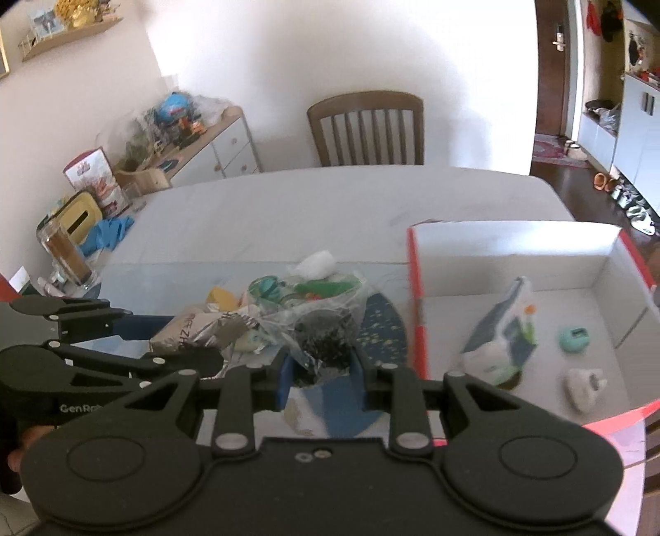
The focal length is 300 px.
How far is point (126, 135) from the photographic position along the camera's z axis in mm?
878

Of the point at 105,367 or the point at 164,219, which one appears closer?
the point at 105,367

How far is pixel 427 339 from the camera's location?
326 mm

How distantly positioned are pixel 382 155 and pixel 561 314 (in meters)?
1.068

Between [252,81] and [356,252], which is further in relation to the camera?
[252,81]

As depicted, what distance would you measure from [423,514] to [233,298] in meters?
0.382

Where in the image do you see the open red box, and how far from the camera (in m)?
(420, 313), 0.236 m

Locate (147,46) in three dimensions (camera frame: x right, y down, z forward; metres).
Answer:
(-0.801, -1.077, 0.922)

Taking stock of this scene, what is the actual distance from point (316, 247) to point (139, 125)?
100.9cm

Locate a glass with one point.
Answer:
(62, 257)

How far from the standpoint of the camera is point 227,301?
37.8 centimetres

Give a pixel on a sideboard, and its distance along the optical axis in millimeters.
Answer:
(201,142), 1003 millimeters

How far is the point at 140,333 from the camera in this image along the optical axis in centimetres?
19.5

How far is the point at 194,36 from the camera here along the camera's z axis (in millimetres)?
929

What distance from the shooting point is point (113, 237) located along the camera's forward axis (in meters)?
0.652

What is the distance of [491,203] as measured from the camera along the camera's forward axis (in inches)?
18.45

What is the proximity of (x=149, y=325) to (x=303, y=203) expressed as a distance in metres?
0.426

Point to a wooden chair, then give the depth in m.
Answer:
[367,128], 1.129 m

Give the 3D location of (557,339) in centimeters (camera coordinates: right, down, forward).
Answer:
(27.5, 6.8, 27.9)

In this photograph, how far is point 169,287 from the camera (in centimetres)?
48.8

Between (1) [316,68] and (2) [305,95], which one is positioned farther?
(2) [305,95]
